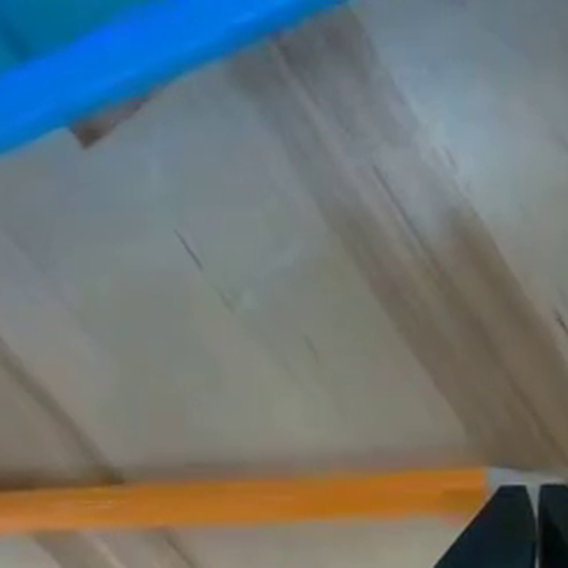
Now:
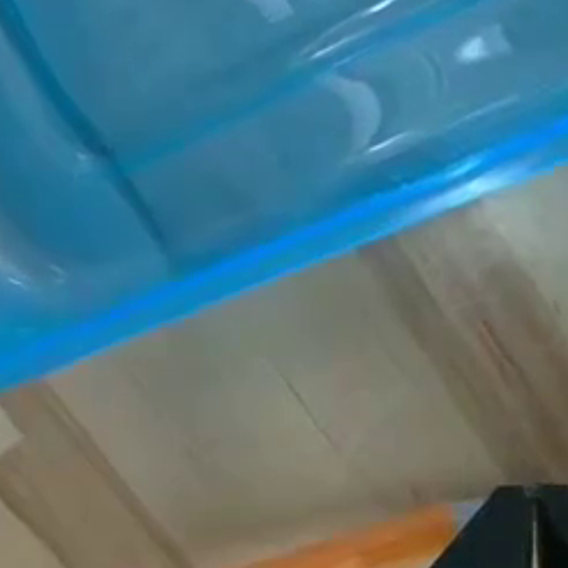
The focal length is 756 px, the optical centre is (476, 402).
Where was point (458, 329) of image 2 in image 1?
[351, 180]
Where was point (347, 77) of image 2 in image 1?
out of view
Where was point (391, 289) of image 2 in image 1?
[282, 137]
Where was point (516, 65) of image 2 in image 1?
out of view
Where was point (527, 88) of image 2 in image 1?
out of view
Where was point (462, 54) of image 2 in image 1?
out of view
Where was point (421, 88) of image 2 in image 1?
out of view
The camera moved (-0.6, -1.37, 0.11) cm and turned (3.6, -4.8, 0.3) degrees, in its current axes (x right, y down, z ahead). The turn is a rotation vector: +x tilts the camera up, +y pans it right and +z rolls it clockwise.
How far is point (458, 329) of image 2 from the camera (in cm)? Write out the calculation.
Match in image 1: (351, 180)
Lens distortion: small
With the camera's turn undone = (351, 180) rotated by (-3.6, 4.8, -0.3) degrees = (416, 233)
Disparity in y = 233 - 329 = -96 px
Pixels from centre = 233 - 402 = -169 px
Depth = (focal length · move down - pixels from centre · move ahead) / disparity = (756 · (-1.37) - (-169) · 0.11) / (-96) = (-1035.72 - (-18.59)) / (-96) = -1017.13 / (-96) = 10.6 cm
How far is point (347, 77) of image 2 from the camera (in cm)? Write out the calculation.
Match in image 1: out of view, so can't triangulate
Depth by eye ≈ 9.6 cm
